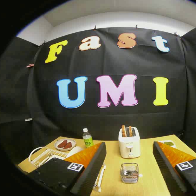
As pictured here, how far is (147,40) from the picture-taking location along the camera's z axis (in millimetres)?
735

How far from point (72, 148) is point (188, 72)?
134.8cm

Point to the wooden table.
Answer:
[114, 191]

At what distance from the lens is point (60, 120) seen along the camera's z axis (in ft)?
3.025

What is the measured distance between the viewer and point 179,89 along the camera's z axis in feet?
2.192

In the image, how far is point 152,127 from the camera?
725 mm

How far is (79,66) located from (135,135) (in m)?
0.798

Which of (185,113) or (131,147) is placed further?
(185,113)

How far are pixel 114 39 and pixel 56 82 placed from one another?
2.473 ft

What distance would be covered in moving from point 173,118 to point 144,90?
0.436 metres

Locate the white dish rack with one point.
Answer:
(43, 156)

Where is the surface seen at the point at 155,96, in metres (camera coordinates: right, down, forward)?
(0.491, -0.021, 0.723)

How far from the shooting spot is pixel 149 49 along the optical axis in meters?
0.732

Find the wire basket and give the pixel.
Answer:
(129,173)

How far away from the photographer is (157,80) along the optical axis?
71.9 cm

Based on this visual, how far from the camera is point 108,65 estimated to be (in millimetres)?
806

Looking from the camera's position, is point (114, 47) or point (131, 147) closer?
point (131, 147)

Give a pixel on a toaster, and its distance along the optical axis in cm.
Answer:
(129,146), 42.6 cm

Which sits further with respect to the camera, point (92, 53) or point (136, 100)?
point (92, 53)

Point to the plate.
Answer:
(75,151)

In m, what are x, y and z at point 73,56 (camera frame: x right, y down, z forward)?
(-0.281, -0.471, 0.882)

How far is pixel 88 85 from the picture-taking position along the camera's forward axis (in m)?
0.841
